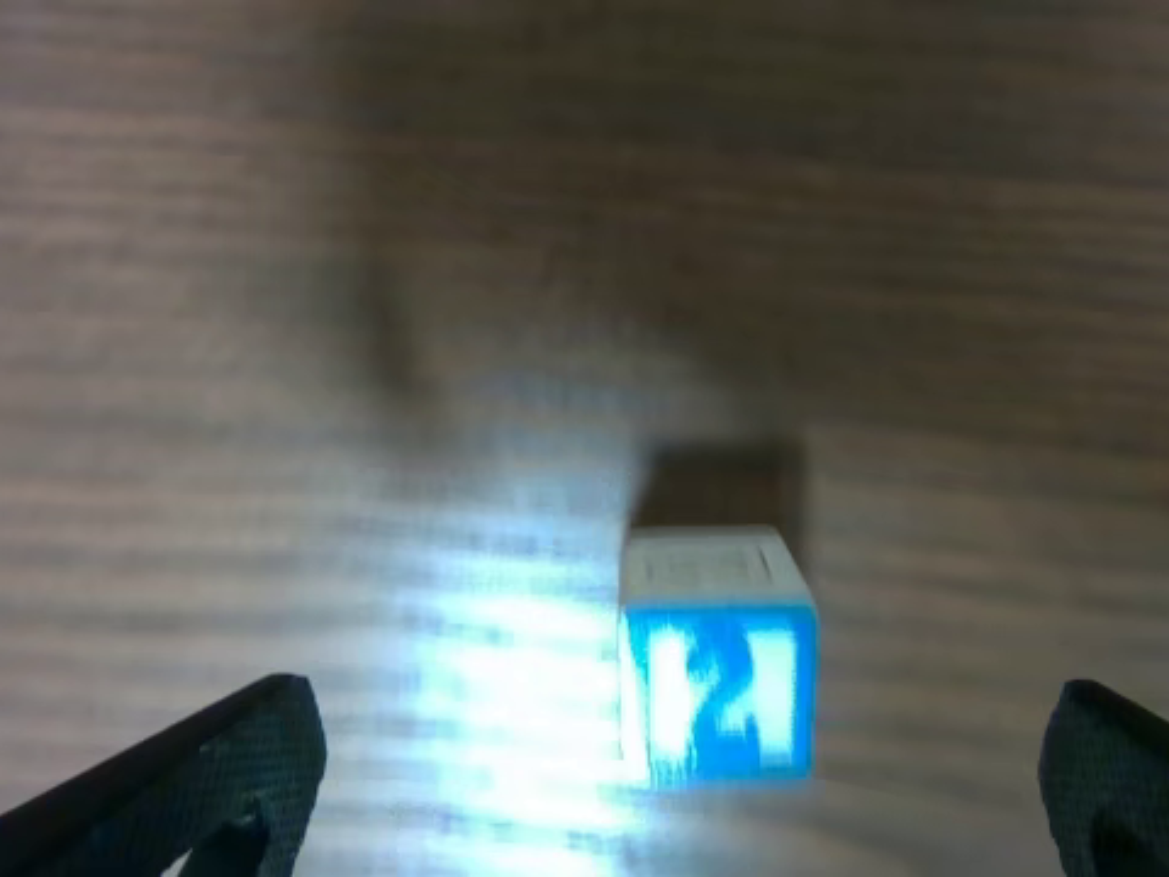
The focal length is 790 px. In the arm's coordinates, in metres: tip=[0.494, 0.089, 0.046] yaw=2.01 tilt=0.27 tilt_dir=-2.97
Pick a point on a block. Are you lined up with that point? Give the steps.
Block: at (714, 595)
Spot straight below the gripper: (658, 641)
Gap right in the picture ≈ 0.009 m
Gap up in the picture ≈ 0.005 m
Picture right, in the arm's axes = (cos(yaw), sin(yaw)) = (cos(2.01), sin(2.01)) = (-0.425, 0.905)
Picture up, in the arm's axes = (-sin(yaw), cos(yaw)) = (-0.905, -0.425)
Move = gap right × picture right + gap up × picture up = 0.009 × (-0.425, 0.905) + 0.005 × (-0.905, -0.425) = (-0.008, 0.006) m
New position = tip + move = (0.494, 0.089) + (-0.008, 0.006) = (0.486, 0.095) m
Distance to move = √((-0.008)² + 0.006²) = 0.010 m
Lined up (within 0.02 m)? 0.010 < 0.02, so yes
